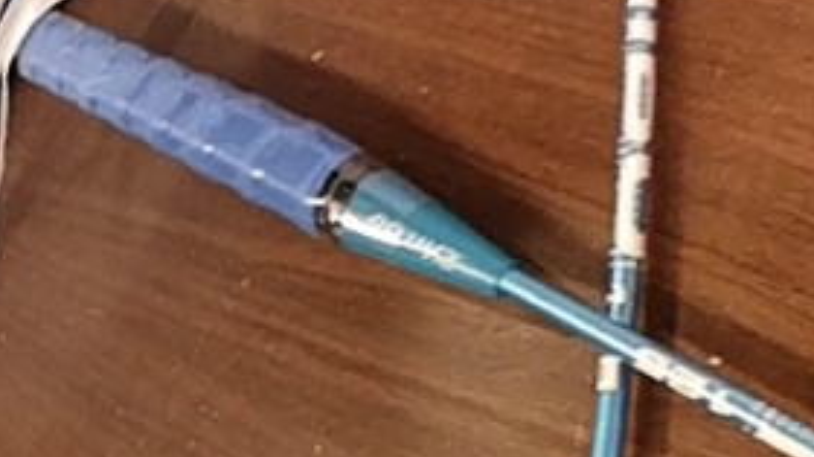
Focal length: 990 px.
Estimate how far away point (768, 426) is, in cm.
17.4
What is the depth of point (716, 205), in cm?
20.7
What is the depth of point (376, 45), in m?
0.275
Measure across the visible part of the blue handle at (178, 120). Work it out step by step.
True span ≈ 2.5 cm
Opposite edges: (161, 153), (203, 76)
Span in pixels = √((203 - 161)² + (153 - 76)²) = 88 px
